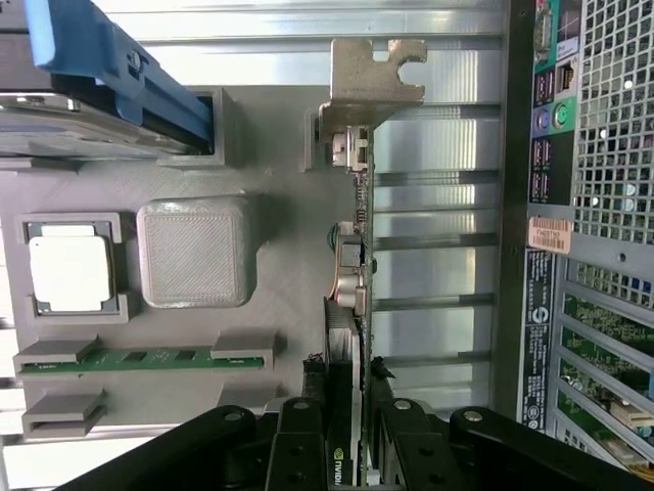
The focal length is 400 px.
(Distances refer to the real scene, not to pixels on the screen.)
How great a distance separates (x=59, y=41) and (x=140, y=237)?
0.05 meters

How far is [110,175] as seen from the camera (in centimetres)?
23.3

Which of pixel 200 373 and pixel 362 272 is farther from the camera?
pixel 200 373

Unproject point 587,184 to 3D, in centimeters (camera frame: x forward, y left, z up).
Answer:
(18.8, -12.3, 3.1)

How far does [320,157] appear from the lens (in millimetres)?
211

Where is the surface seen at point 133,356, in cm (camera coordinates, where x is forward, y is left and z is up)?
(23.7, 11.4, -6.3)

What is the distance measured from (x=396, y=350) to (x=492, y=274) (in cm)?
7.9

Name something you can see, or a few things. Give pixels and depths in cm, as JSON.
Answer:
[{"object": "gpu", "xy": [352, 260], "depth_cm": 14.1}, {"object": "blue rail", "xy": [111, 73], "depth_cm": 9.4}, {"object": "holder tray", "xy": [269, 153], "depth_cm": 23.7}]

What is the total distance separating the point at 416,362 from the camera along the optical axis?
10.53 inches

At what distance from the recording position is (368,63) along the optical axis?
0.10m

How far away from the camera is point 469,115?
244 millimetres

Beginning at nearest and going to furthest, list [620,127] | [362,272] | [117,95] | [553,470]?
1. [553,470]
2. [117,95]
3. [362,272]
4. [620,127]

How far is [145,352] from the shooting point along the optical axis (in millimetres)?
243

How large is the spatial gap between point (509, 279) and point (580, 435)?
0.313 feet

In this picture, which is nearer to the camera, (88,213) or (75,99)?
(75,99)

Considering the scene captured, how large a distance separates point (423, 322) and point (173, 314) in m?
0.16

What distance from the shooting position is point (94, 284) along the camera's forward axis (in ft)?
0.74

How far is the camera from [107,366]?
225 mm
